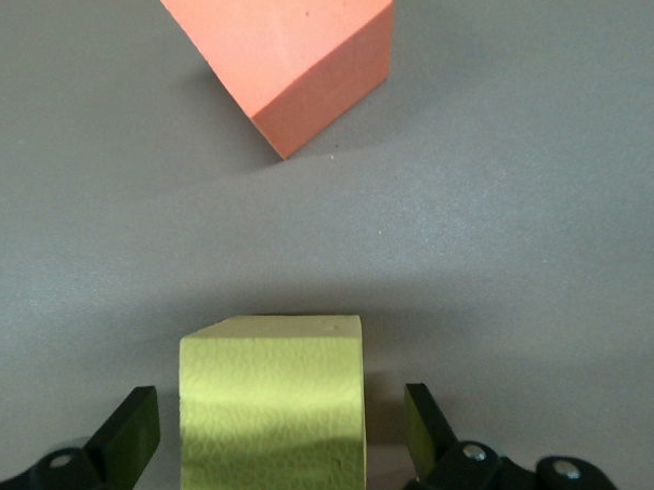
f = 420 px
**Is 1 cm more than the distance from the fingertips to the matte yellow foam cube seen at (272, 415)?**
No

